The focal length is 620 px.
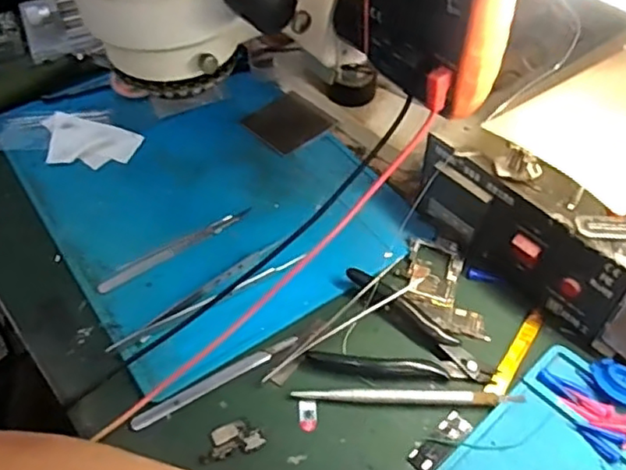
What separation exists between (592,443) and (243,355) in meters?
0.222

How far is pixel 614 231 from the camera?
14.47 inches

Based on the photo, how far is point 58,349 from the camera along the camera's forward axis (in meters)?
0.416

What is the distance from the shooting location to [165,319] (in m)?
0.421

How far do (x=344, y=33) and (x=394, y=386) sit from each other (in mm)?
260

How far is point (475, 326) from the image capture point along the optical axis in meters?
0.429

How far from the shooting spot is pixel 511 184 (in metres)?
0.397

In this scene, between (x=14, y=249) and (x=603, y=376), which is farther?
(x=14, y=249)

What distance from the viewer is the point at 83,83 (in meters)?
0.601

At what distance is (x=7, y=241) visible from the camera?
18.92 inches

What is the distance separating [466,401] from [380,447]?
6.2 centimetres

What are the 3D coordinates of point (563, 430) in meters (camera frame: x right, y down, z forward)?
(0.152, 0.119, 0.378)

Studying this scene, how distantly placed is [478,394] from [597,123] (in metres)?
0.194

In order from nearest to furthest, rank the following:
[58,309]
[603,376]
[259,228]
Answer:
[603,376], [58,309], [259,228]

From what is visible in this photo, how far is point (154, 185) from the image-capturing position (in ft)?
1.680

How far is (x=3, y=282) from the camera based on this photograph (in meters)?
0.452

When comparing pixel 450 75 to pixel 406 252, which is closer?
pixel 450 75

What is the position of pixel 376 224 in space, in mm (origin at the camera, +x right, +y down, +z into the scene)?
(50, -8, 488)

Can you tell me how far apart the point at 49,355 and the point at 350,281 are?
0.699ft

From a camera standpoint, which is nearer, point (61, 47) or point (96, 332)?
point (96, 332)

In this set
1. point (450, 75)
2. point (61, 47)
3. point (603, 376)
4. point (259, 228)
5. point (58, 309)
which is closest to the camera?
point (450, 75)

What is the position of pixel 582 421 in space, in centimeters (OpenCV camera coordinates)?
(16.4, 11.3, 37.8)

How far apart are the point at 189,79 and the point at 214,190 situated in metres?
0.128
